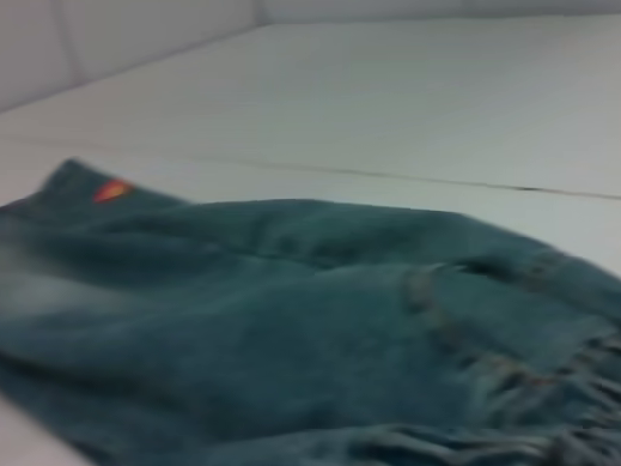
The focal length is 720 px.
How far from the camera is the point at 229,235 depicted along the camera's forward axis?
401mm

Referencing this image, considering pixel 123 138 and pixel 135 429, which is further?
pixel 123 138

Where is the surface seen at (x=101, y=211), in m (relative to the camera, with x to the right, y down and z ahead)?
(-0.144, -0.015, 0.508)

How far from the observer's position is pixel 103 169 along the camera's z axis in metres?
0.634

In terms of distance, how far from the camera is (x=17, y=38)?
0.910m

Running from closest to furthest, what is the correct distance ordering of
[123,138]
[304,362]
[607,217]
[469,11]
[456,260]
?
[304,362] < [456,260] < [607,217] < [123,138] < [469,11]

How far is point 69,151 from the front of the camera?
706 millimetres

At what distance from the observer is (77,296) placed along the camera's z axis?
0.355m

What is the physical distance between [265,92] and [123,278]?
461 millimetres

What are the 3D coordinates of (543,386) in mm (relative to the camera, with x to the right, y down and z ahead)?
(80, 52, 247)

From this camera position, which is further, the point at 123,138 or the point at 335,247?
the point at 123,138

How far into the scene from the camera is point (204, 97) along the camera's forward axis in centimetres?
83.4

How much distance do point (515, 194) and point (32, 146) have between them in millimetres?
502

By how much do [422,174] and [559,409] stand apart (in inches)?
11.45

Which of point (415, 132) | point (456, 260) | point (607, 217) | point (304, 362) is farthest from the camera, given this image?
point (415, 132)

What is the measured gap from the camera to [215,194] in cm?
53.4

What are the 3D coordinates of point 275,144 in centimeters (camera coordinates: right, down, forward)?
(-3.0, -7.7, 62.8)

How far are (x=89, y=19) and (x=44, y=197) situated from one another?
1.656ft

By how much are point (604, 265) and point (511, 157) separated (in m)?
0.174

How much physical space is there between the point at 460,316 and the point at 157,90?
69.6cm

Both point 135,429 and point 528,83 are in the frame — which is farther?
point 528,83

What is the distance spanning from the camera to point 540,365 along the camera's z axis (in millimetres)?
256

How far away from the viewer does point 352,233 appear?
0.367 metres
